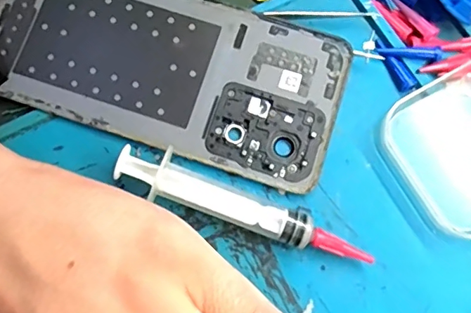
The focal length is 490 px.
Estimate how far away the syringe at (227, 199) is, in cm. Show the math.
Edges: (122, 148), (370, 263)
Actual size ≈ 10.8 cm
Apparent size = √((370 − 122)² + (263 − 148)²) = 273 px
Distance from the camera = focal length × actual size / apparent size = 490 × 10.8 / 273 = 19.4 cm
